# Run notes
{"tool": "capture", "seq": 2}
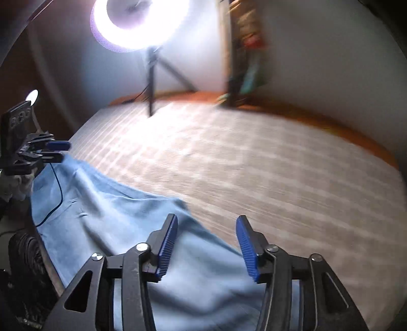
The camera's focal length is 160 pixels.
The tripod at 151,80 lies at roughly 33.6cm from the camera.
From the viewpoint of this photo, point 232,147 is 22.2cm away.
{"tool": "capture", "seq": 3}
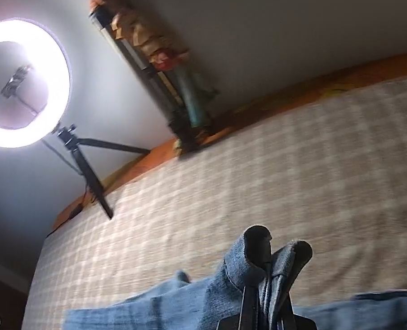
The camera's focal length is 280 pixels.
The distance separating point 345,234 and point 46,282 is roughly 68.2cm.
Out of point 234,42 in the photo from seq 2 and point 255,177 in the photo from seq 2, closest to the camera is point 255,177 in the photo from seq 2.
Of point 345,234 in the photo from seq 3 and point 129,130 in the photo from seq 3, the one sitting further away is point 129,130 in the photo from seq 3.
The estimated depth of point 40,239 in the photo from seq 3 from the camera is 98.5cm.
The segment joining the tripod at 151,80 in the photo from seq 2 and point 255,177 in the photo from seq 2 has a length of 35.1cm.
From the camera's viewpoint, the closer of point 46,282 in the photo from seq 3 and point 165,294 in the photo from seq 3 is point 165,294 in the photo from seq 3.
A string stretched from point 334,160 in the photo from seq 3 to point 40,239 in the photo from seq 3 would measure 112.6cm.
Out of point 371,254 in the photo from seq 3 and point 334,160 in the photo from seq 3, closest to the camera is point 371,254 in the photo from seq 3.
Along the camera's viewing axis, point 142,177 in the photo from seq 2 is 21.8cm out.
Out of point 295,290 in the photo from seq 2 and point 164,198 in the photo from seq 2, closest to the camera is point 295,290 in the photo from seq 2.
